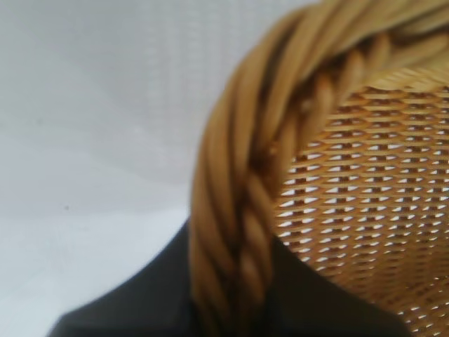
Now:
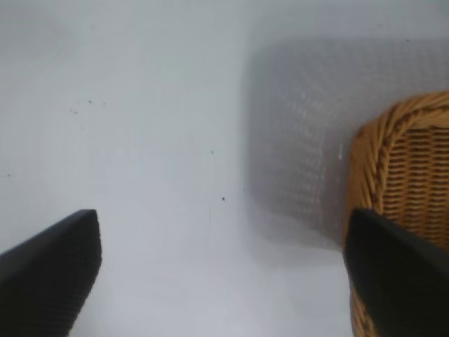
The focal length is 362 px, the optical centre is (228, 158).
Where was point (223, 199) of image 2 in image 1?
out of view
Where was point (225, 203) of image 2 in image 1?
out of view
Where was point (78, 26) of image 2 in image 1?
out of view
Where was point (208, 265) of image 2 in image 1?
out of view
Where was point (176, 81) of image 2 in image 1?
out of view
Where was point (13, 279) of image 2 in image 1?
on the gripper
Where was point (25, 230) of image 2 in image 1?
out of view
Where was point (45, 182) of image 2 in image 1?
out of view
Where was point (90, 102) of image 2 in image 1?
out of view
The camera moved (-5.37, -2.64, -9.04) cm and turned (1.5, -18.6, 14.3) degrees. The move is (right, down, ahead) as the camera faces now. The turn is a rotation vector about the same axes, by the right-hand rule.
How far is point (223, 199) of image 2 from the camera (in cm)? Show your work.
Match in image 1: out of view, so can't triangulate
Depth: about 31.0 cm
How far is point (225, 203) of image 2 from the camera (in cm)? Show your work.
Match in image 1: out of view, so can't triangulate
Depth: about 31.1 cm
